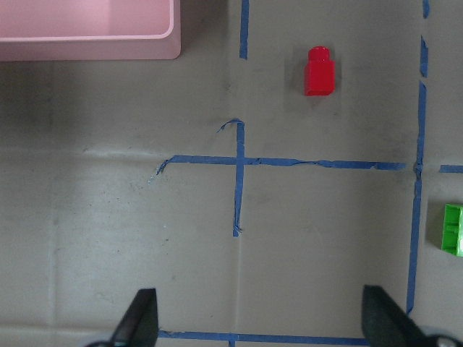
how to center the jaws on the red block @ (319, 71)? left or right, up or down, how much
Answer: right by 3.7 in and up by 6.0 in
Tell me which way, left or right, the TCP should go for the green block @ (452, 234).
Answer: right
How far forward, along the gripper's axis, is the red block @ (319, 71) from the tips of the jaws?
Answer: roughly 10.7 in
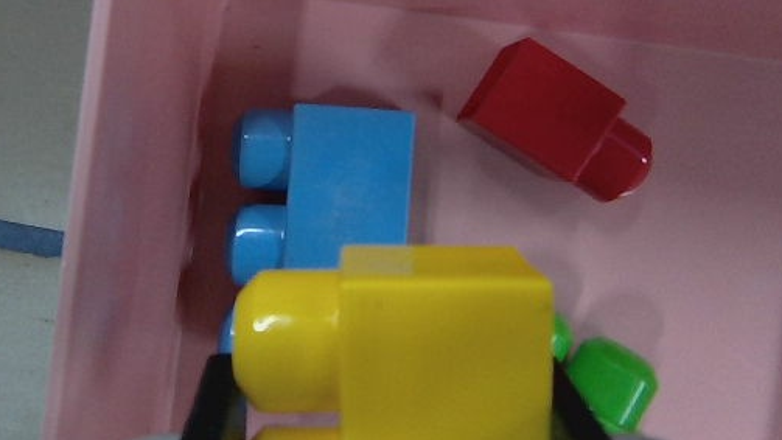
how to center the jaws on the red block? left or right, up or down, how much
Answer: right by 2.0 in and up by 2.2 in
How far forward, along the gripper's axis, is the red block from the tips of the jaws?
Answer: roughly 3.0 in
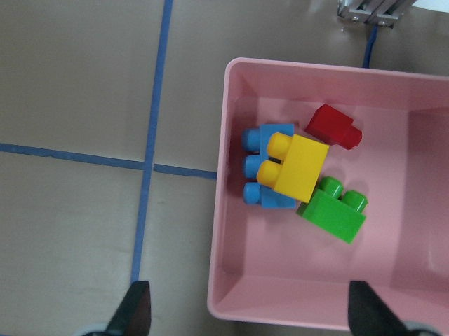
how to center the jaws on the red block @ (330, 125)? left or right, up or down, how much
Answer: right by 4.0 in and up by 3.3 in
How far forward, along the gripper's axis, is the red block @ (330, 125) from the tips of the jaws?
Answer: roughly 8.4 in
